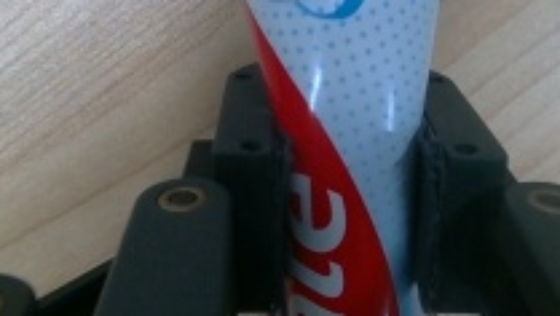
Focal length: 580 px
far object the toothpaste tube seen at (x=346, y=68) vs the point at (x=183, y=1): point at (x=183, y=1)
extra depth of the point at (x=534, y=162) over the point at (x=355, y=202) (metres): 0.043
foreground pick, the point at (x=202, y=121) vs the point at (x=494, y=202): point at (x=494, y=202)
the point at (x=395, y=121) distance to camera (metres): 0.081
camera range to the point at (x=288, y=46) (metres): 0.076
